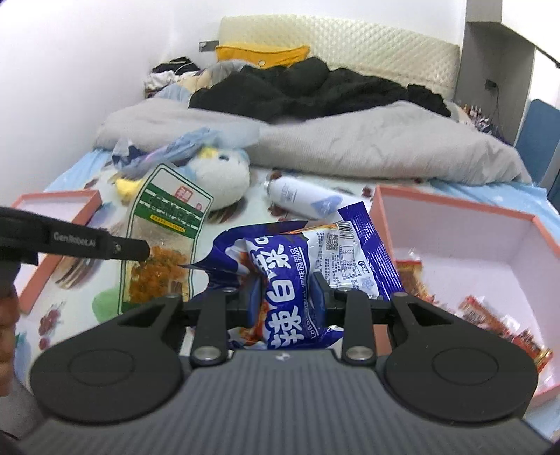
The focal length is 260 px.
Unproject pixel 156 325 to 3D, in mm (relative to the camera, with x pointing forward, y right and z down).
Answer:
(65, -38, 32)

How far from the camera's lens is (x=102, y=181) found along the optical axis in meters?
0.56

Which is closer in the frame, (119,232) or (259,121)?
(119,232)

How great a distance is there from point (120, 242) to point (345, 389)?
0.15 metres

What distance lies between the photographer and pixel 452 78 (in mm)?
1460

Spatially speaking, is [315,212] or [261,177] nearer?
[315,212]

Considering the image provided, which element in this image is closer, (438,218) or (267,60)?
(438,218)

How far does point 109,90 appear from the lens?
1156 mm

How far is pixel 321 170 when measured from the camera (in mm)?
575

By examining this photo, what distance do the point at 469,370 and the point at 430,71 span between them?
6.807 feet

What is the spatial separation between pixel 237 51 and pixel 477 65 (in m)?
1.84

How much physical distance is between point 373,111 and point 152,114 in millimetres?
694

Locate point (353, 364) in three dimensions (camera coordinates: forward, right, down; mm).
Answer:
(54, 17, 35)

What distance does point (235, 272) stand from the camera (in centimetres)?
13.5

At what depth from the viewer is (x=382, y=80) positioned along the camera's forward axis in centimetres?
78.0

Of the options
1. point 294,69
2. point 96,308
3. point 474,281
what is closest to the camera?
point 96,308

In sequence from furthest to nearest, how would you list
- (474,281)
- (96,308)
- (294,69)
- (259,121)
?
(294,69)
(259,121)
(474,281)
(96,308)

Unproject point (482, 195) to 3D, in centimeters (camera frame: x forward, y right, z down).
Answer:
(55.9, 54.1, -5.9)

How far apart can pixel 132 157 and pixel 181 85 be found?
0.93m

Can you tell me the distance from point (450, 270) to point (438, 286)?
0.05 meters

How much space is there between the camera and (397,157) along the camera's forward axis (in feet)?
1.80

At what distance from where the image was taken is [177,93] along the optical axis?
3.653ft

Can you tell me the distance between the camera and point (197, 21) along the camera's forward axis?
61.27 inches
